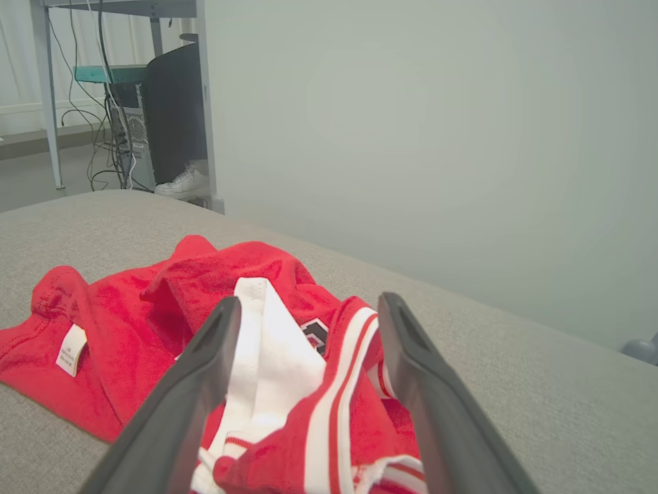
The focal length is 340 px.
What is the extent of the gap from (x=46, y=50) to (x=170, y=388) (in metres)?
1.49

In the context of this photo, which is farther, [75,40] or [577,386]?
[75,40]

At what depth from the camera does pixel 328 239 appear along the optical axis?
30.42 inches

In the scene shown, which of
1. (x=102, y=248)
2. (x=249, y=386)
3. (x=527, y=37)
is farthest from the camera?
(x=527, y=37)

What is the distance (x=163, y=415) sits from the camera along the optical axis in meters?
0.06

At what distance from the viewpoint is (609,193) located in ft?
1.70

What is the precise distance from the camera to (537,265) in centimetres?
59.9

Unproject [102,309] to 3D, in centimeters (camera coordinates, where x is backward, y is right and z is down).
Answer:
(-24.5, -16.9, 4.7)

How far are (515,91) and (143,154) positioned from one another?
3.869ft

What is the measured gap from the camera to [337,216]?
741 mm

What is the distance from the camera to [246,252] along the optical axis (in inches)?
8.77

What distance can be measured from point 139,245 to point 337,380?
328 millimetres

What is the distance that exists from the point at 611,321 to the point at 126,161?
1452mm

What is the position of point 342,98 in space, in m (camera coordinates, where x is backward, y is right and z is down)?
(-0.637, 0.024, -0.274)

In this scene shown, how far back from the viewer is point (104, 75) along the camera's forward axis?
1028 millimetres

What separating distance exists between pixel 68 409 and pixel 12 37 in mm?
2088

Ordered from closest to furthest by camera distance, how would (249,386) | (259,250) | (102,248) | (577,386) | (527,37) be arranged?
(249,386)
(259,250)
(577,386)
(102,248)
(527,37)

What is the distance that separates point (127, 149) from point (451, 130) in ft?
3.77

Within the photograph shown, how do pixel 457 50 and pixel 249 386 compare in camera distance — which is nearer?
pixel 249 386

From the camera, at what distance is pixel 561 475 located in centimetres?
21.2

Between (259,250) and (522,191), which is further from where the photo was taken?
(522,191)

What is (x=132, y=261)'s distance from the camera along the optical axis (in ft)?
1.18

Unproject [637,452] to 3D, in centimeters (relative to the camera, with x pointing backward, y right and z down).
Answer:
(-23.5, 20.7, 13.8)
